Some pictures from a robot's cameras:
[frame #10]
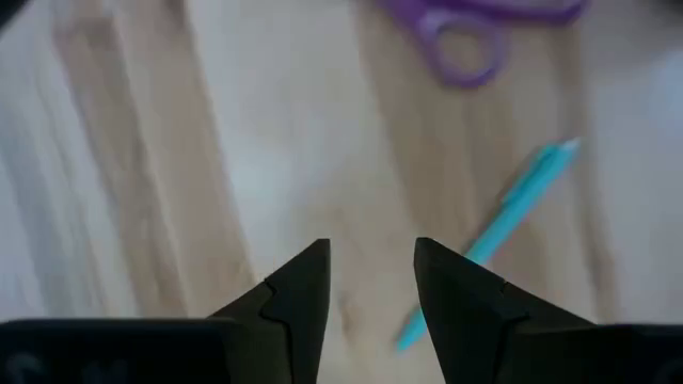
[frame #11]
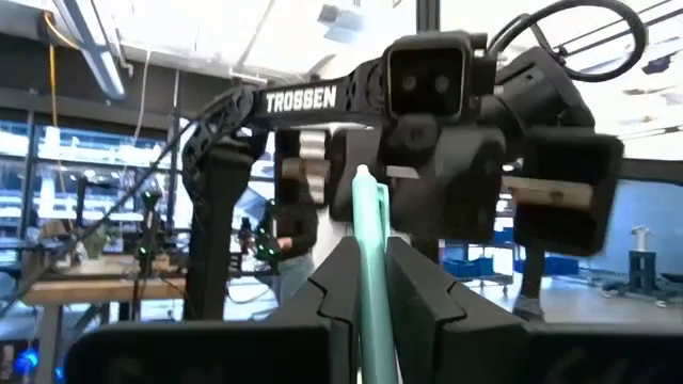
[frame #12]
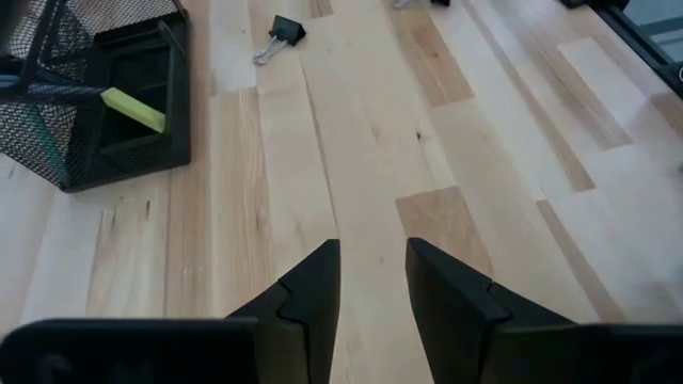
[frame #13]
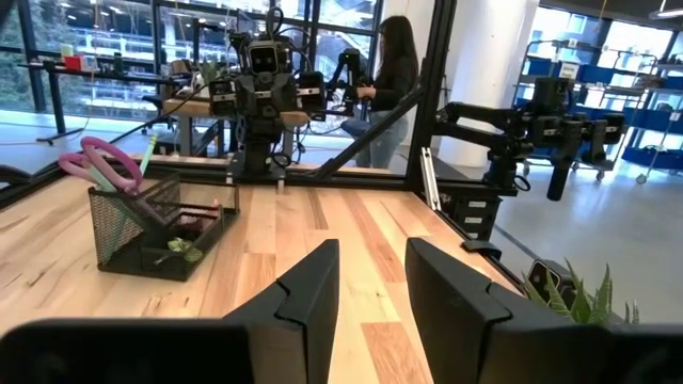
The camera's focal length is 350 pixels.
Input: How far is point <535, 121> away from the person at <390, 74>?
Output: About 1544 mm.
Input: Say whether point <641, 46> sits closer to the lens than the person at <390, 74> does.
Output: Nope.
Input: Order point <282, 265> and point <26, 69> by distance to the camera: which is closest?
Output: Point <282, 265>.
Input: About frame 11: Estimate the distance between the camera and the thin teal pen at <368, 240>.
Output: About 103 mm.
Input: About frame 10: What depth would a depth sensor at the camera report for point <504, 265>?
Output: About 184 mm.
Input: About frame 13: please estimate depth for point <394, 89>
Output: About 2255 mm.
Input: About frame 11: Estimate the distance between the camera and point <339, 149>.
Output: About 200 mm.
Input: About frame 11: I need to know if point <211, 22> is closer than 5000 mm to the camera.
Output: Yep.
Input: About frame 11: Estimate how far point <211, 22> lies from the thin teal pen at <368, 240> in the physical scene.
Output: About 3457 mm.
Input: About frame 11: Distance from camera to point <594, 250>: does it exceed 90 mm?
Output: Yep.
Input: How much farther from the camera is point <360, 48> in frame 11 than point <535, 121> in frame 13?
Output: 1943 mm.
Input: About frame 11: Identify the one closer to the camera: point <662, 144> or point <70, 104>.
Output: Point <70, 104>.
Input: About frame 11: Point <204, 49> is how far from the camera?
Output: About 3294 mm.
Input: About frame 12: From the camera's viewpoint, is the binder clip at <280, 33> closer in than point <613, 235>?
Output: Nope.
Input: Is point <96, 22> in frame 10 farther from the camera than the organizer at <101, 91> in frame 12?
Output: Nope.
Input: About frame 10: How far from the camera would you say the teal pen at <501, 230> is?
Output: About 183 mm.
